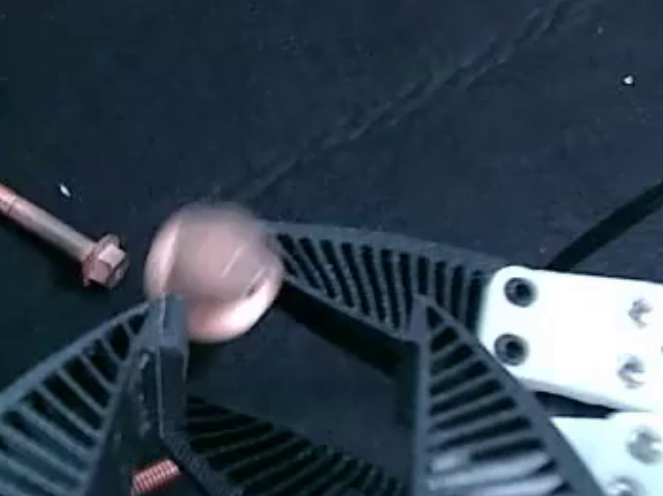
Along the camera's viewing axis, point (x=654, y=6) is 0.313 meters out.
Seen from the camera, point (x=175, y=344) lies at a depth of 0.119 meters.
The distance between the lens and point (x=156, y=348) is 0.116 meters.
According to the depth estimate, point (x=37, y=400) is 0.102 meters from the camera.
